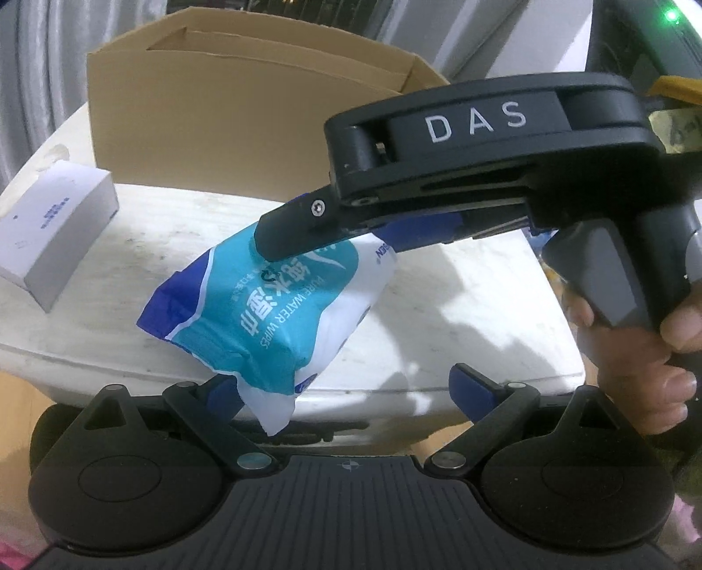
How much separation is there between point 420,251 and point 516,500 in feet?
0.907

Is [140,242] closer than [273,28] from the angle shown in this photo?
Yes

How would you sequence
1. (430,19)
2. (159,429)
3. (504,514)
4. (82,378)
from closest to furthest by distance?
(504,514) < (159,429) < (82,378) < (430,19)

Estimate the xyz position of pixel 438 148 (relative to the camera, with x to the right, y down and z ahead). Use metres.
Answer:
(0.020, -0.031, 0.067)

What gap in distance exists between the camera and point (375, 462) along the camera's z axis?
0.199 feet

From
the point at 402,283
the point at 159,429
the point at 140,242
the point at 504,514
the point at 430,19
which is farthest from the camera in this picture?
the point at 430,19

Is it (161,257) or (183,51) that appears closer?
(183,51)

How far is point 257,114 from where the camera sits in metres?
0.211

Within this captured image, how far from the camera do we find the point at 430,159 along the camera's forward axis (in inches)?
2.65

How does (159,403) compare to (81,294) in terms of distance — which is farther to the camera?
(81,294)

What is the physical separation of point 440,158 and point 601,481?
0.078 meters

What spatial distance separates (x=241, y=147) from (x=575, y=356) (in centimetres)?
40.0

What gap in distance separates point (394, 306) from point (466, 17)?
6.244ft

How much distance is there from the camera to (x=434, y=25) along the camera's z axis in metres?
1.416

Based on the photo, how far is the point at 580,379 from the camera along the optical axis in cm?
28.9

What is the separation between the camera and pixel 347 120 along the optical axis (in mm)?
71

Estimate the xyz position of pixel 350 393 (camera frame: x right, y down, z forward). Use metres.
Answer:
(0.000, 0.068, 0.206)

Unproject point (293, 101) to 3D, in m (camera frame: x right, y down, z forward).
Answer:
(-0.041, -0.134, 0.207)

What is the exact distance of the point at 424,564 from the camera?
35mm

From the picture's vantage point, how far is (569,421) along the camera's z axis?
64 mm

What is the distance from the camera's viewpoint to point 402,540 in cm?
4.0

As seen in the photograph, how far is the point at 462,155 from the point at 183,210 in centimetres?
24.4

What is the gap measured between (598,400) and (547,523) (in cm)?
5.1
